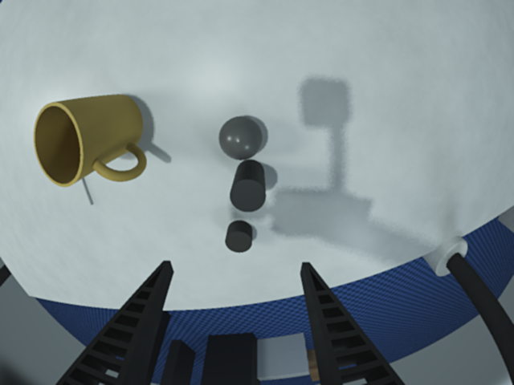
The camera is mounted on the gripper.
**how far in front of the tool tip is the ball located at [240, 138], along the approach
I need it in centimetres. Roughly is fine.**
9 cm

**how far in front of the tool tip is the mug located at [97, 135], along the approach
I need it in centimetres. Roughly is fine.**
6 cm

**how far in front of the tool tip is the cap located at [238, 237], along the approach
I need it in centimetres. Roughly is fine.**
11 cm

